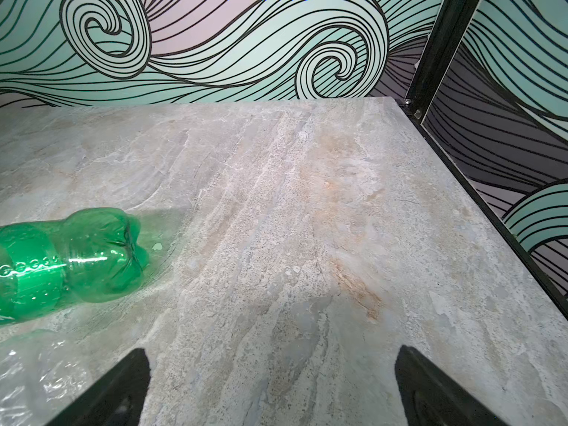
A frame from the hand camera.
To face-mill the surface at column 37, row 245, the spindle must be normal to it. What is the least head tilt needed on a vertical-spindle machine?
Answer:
About 18°
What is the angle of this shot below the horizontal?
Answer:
About 48°
